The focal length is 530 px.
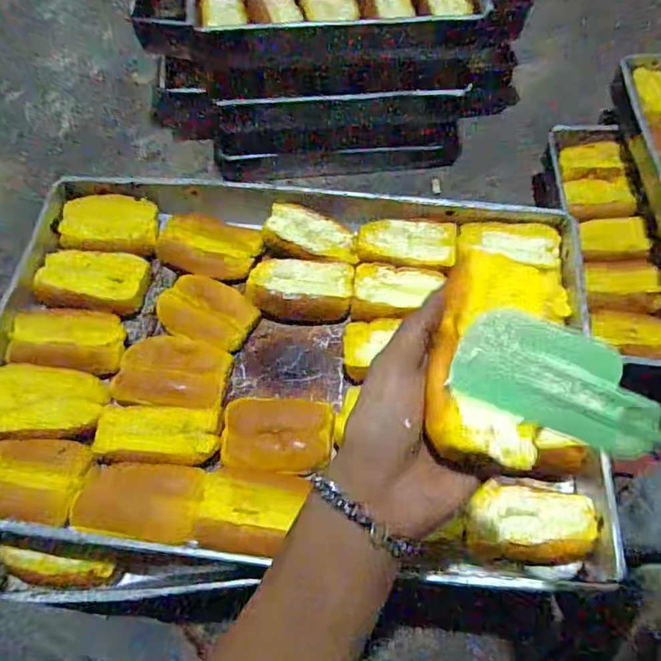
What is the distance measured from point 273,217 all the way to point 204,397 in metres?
0.225

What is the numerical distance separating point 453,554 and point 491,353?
276mm

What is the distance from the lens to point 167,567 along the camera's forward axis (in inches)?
22.25

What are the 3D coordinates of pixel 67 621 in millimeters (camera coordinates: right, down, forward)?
(-236, 261, 484)

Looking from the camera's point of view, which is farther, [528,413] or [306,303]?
[306,303]

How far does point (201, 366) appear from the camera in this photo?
59.8cm

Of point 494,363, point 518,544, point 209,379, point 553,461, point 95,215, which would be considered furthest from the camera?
point 95,215

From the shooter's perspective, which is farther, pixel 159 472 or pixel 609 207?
pixel 609 207

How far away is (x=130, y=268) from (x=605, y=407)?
55.1cm

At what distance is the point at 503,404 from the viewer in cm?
25.4

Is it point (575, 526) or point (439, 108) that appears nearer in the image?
point (575, 526)

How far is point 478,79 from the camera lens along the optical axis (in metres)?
0.863

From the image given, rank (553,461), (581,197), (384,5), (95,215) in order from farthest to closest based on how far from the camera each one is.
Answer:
(581,197) → (384,5) → (95,215) → (553,461)

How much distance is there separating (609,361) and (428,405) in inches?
3.29

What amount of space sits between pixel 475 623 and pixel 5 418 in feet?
1.581

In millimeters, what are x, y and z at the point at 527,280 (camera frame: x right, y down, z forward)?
(222, -57, 598)

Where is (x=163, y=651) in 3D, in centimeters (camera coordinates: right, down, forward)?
(-16.6, 32.0, 53.7)

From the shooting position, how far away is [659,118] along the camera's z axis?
31.13 inches

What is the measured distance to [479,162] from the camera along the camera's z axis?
3.149ft

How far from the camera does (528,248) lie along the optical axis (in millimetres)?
628

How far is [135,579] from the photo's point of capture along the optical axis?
55.4cm

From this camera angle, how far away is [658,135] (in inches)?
30.51

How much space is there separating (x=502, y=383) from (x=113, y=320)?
0.483 meters
